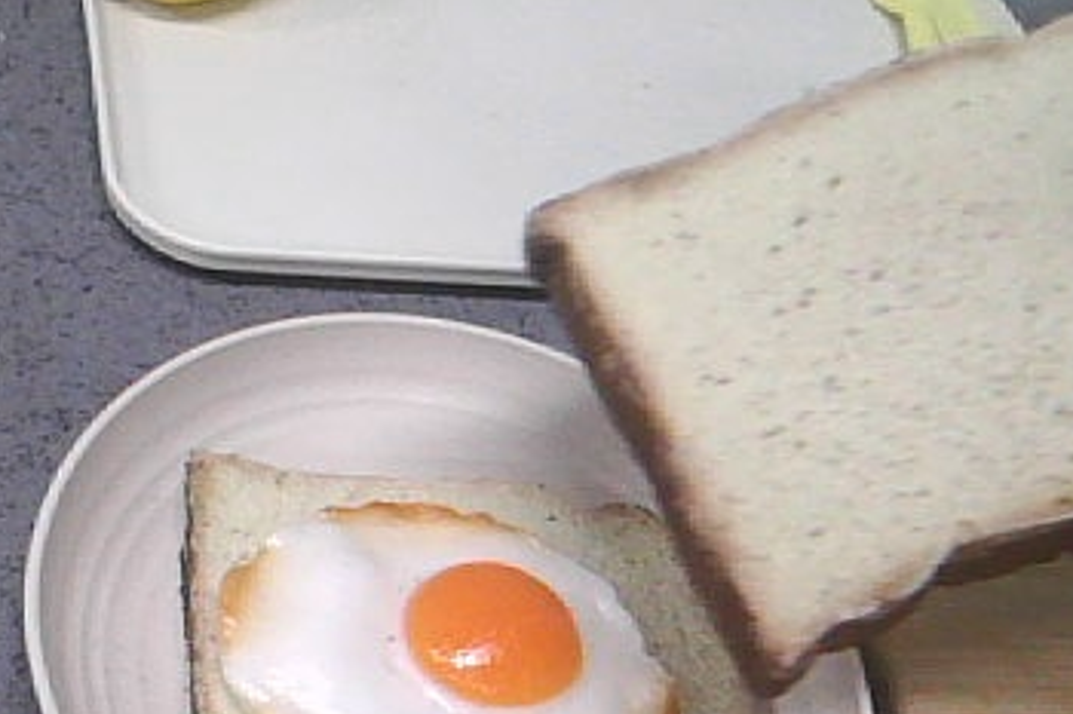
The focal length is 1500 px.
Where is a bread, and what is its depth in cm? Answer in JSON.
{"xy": [921, 332], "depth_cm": 28.3}
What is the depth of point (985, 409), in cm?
27.8
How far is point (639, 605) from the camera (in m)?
0.362
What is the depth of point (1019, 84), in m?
0.303
